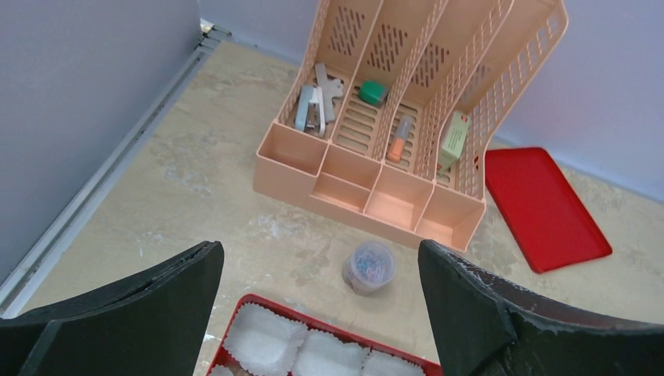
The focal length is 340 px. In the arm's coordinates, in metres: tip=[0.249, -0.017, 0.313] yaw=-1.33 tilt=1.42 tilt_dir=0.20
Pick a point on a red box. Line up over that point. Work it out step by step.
Red box: at (225, 359)
Going straight down, the gripper lands at: (267, 347)
Offset right in the image ≈ -0.043 m
Offset up in the image ≈ -0.012 m
Image right, in the arm's axes = (cos(yaw), sin(yaw)) = (cos(-1.33), sin(-1.33)) = (0.238, -0.971)
Image up, in the arm's axes = (-sin(yaw), cos(yaw)) = (0.971, 0.238)
Move = offset right · image right + offset up · image up = -0.043 · (0.238, -0.971) + (-0.012) · (0.971, 0.238) = (-0.022, 0.039) m
New position = tip + move = (0.249, -0.017) + (-0.022, 0.039) = (0.227, 0.022) m
Length of the move = √((-0.022)² + 0.039²) = 0.045 m
Already lined up (within 0.02 m)? 0.045 ≥ 0.02, so no
